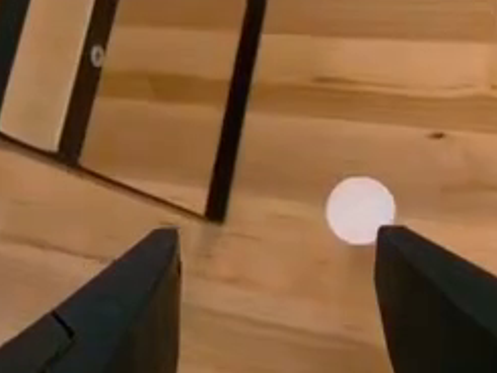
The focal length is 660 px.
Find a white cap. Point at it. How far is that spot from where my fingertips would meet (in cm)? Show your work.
Where the fingertips would meet: at (291, 254), depth ≈ 10.9 cm
White cap: at (362, 205), depth ≈ 25.6 cm
Ahead = object depth − fingertip depth = 25.6 − 10.9 = 14.7 cm
Right of the fingertips ≈ 4.2 cm
Down from the fingertips ≈ 0.6 cm
Total distance = √(ahead² + right² + down²) = √(14.7² + 4.2² + 0.6²) = 15.3 cm
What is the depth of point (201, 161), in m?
0.35
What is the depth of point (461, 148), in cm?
30.9
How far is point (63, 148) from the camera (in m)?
0.20
